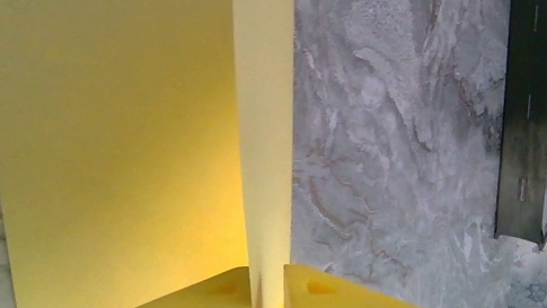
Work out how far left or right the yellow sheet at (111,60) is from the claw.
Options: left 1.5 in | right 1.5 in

left 1.5 in

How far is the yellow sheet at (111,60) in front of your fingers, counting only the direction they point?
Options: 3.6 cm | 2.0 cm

3.6 cm

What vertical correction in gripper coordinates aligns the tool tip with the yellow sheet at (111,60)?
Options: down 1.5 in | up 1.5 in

up 1.5 in

